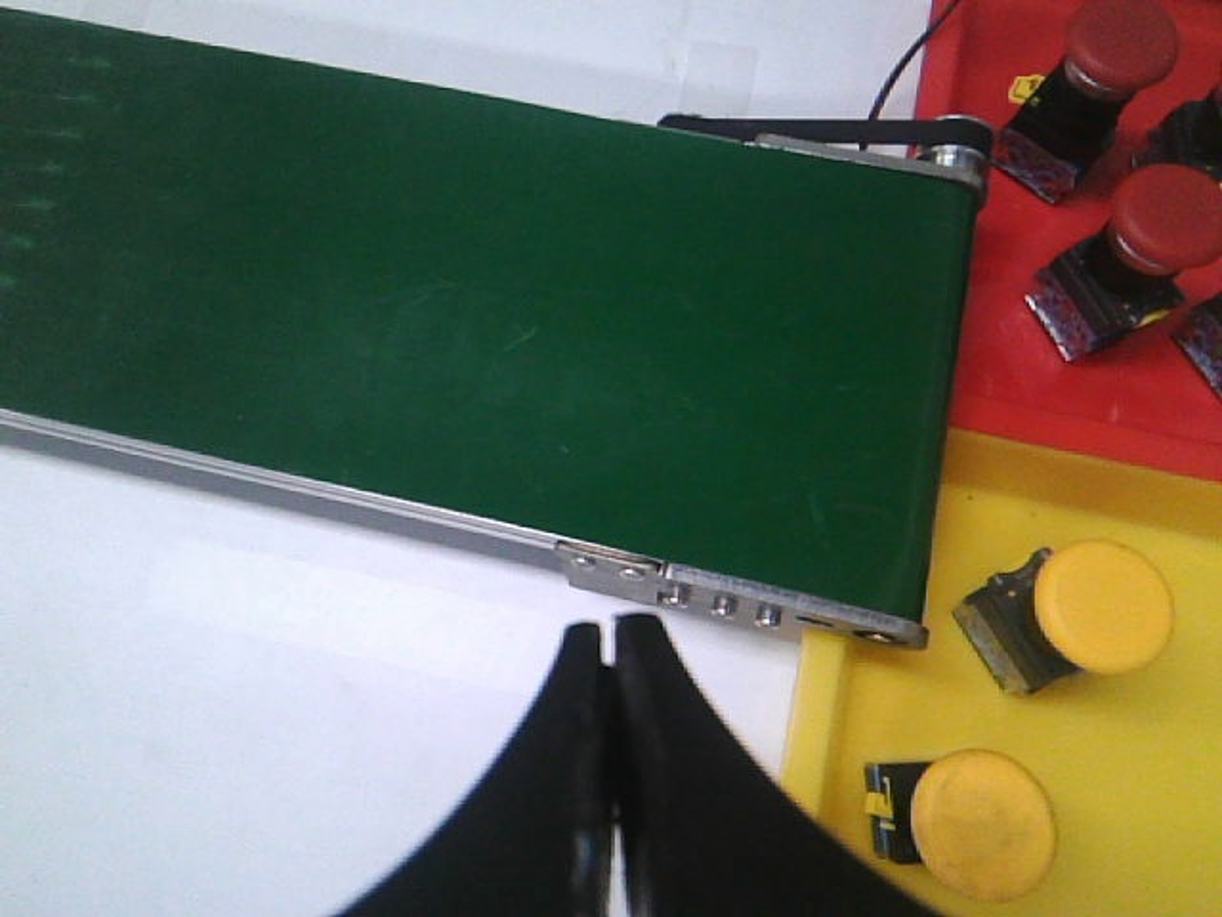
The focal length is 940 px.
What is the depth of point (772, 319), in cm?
30.6
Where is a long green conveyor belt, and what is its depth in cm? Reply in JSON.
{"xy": [558, 329], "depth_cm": 30.8}
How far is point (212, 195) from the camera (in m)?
0.327
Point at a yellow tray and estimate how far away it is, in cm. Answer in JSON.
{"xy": [1121, 749], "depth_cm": 32.6}
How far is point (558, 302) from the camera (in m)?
0.311
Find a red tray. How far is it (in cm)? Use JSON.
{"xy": [1131, 402], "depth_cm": 36.3}
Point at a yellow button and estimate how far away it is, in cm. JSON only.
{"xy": [982, 812], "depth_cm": 25.3}
